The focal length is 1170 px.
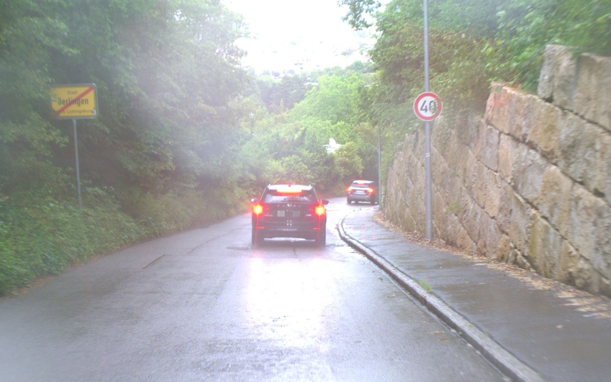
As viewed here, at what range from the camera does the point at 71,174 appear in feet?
74.2

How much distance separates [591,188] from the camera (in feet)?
43.2

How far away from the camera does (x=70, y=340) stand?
1066 cm

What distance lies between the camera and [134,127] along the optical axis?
28040 millimetres

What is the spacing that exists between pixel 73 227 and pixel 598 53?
9938 mm

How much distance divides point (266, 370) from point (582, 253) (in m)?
5.52

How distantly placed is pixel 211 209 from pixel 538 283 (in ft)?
94.0

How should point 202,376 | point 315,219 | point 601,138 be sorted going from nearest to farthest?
point 202,376 → point 601,138 → point 315,219

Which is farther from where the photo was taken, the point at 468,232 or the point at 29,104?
the point at 468,232

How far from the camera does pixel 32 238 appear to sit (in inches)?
670

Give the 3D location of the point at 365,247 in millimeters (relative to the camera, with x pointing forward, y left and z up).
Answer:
(25831, -1327, -1244)

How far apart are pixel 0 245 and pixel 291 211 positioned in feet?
44.9

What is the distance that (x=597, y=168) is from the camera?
42.0 feet

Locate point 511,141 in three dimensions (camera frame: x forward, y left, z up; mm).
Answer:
(18514, -3250, 783)

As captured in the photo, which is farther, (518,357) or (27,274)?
(27,274)

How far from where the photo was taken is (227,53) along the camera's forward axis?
149 ft

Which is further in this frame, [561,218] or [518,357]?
[561,218]

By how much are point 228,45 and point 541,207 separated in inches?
1122

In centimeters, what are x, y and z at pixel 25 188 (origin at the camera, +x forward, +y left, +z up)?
(1948, 466, 4)

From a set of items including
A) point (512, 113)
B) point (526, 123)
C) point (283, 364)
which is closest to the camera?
point (283, 364)

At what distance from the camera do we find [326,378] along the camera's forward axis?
8.75 metres

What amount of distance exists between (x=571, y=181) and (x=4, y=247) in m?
6.82

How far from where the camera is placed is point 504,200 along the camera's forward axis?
19026mm
